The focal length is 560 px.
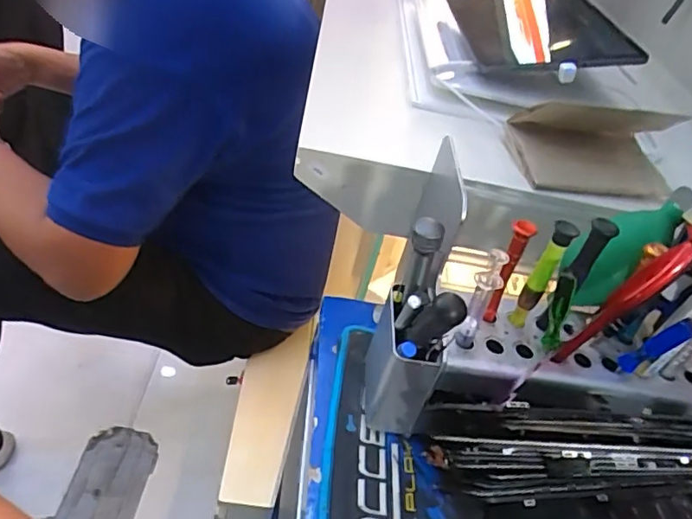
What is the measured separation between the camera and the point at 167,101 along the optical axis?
2.238ft

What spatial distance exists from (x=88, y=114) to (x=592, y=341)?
61.4 centimetres

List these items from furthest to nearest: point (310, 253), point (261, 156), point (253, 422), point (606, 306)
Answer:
point (253, 422), point (310, 253), point (261, 156), point (606, 306)

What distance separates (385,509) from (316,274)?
22.88 inches

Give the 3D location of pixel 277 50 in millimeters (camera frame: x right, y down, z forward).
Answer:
(-103, -313, 841)

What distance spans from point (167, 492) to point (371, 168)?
3.528 ft

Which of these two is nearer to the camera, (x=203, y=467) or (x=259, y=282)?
(x=259, y=282)

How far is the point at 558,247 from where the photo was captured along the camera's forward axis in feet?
1.133

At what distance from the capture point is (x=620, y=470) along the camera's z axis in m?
0.339

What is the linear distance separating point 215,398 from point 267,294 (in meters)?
0.504

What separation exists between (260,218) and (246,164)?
0.342ft

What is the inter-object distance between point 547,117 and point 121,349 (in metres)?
1.188

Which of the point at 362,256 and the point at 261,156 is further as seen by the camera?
the point at 362,256

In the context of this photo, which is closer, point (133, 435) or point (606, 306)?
point (606, 306)

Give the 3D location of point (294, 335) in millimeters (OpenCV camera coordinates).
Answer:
(-97, 143, 1059)

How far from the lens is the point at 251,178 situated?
792 mm

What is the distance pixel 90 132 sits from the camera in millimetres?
673

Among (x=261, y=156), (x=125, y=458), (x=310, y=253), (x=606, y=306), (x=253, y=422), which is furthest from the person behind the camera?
(x=125, y=458)

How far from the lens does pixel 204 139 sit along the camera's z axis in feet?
2.423

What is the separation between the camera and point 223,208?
83.0 cm

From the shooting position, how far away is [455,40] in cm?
83.2

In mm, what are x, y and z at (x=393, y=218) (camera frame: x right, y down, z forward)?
(40, -35, 473)

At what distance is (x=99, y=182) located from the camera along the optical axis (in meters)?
0.664
